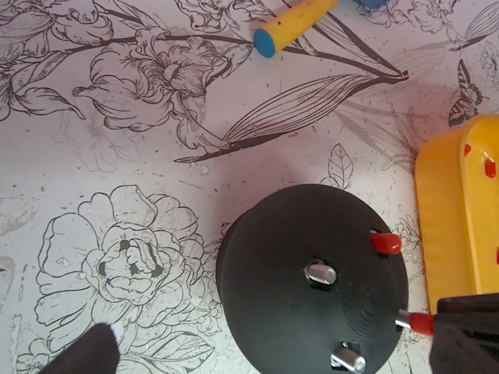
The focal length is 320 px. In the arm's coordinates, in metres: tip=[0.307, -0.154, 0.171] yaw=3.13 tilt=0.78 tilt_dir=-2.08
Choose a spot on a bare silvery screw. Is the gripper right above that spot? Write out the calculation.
Bare silvery screw: pixel (344, 357)
Going straight down, the gripper lands at: (180, 277)
Offset right in the image ≈ 0.057 m
Offset up in the image ≈ -0.025 m
Image right, in the arm's axes = (cos(yaw), sin(yaw)) = (cos(3.13), sin(3.13)) = (-1.000, 0.012)
Image up, in the arm's axes = (-sin(yaw), cos(yaw)) = (-0.012, -1.000)
Move = offset right × image right + offset up × image up = 0.057 × (-1.000, 0.012) + (-0.025) × (-0.012, -1.000) = (-0.057, 0.026) m
Goal = tip + move = (0.307, -0.154) + (-0.057, 0.026) = (0.250, -0.128) m
Length of the move = √((-0.057)² + 0.026²) = 0.063 m
Lined up (within 0.02 m)? 0.063 ≥ 0.02, so no
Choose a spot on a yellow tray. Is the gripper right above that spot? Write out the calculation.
Yellow tray: pixel (481, 216)
Going straight down, the gripper lands at: (180, 277)
Offset right in the image ≈ 0.348 m
Offset up in the image ≈ 0.047 m
Image right, in the arm's axes = (cos(yaw), sin(yaw)) = (cos(3.13), sin(3.13)) = (-1.000, 0.012)
Image up, in the arm's axes = (-sin(yaw), cos(yaw)) = (-0.012, -1.000)
Move = offset right × image right + offset up × image up = 0.348 × (-1.000, 0.012) + 0.047 × (-0.012, -1.000) = (-0.349, -0.043) m
Goal = tip + move = (0.307, -0.154) + (-0.349, -0.043) = (-0.042, -0.197) m
Length of the move = √((-0.349)² + (-0.043)²) = 0.352 m
Lined up (within 0.02 m)? 0.352 ≥ 0.02, so no
